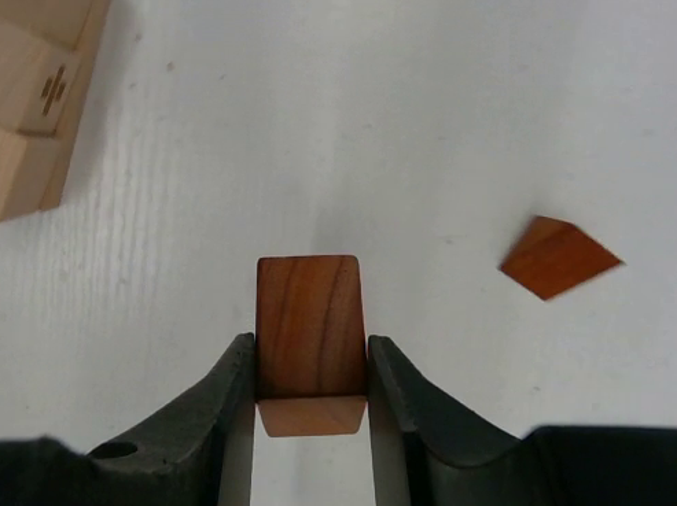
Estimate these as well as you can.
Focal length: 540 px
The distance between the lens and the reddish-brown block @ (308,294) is 15.4 cm.
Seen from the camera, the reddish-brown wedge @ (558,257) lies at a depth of 22.8 cm.
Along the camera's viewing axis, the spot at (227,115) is 21.1 cm out.
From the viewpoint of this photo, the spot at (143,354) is 22.4 cm away.
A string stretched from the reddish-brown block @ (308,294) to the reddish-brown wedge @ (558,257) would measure 12.5 cm.
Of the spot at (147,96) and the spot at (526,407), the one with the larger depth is the spot at (526,407).
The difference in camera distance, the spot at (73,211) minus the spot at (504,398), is -4.0 cm.
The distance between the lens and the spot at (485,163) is 22.8 cm.
